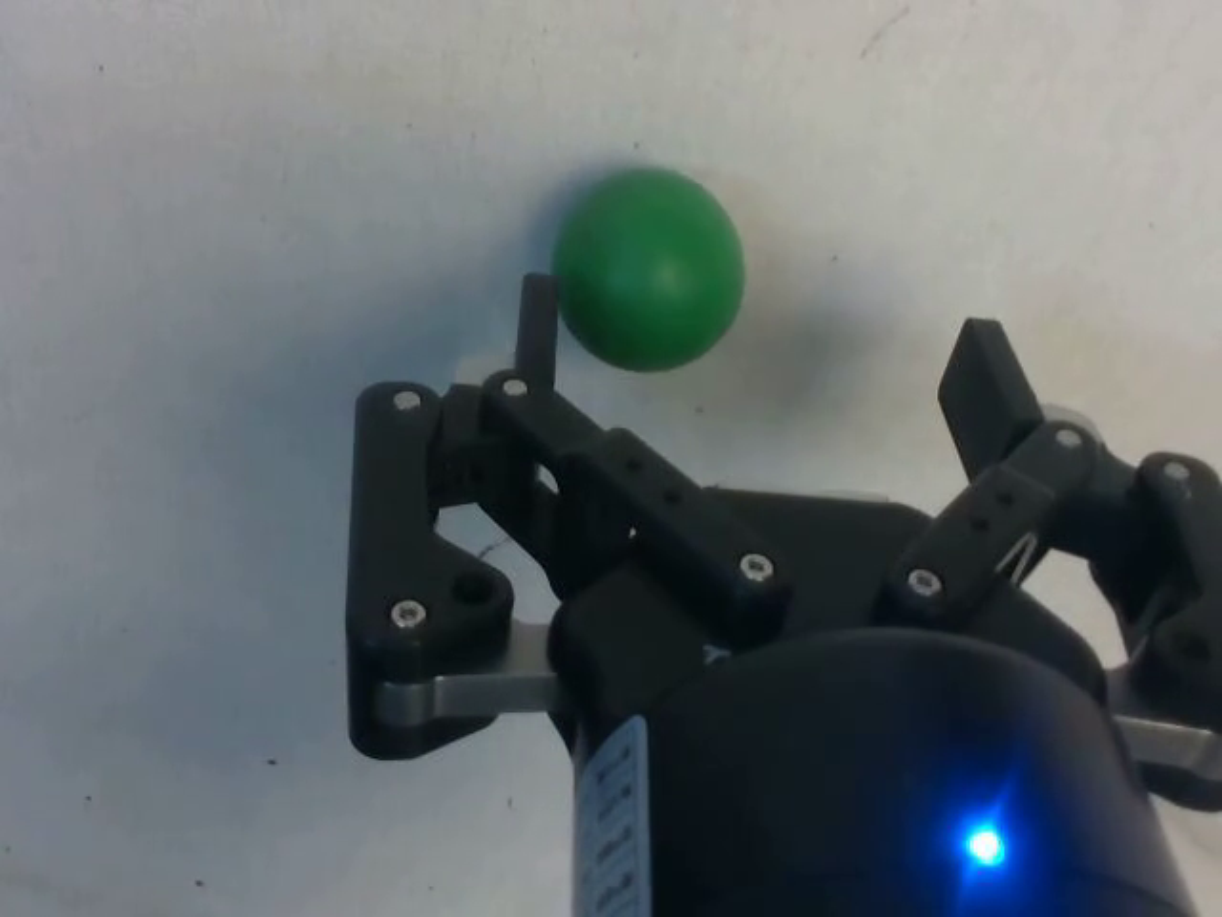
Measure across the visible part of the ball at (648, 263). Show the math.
Physical size ≈ 4.2 cm
Endpoints: (630, 168), (668, 369)
Size in pixels = √((668 − 630)² + (369 − 168)²) = 205 px
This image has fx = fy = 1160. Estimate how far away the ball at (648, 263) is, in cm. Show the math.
Distance from the camera = focal length × physical size ÷ size in pixels = 1160 × 4.2 ÷ 205 = 23.8 cm
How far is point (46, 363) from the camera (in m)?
0.29
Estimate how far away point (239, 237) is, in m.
0.27
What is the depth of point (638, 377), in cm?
29.7
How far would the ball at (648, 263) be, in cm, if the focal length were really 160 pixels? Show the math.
Distance from the camera = focal length × physical size ÷ size in pixels = 160 × 4.2 ÷ 205 = 3.3 cm
